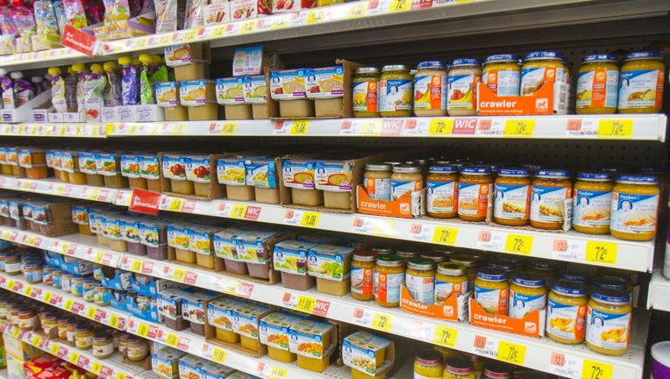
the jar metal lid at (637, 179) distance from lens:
781 mm.
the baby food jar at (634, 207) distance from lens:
786 mm.
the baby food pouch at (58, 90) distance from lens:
1517 mm.
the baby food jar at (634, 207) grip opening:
62 mm.
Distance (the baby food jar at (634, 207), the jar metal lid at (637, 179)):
39 mm.
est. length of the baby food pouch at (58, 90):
121 mm.
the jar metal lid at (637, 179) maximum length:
57 mm.
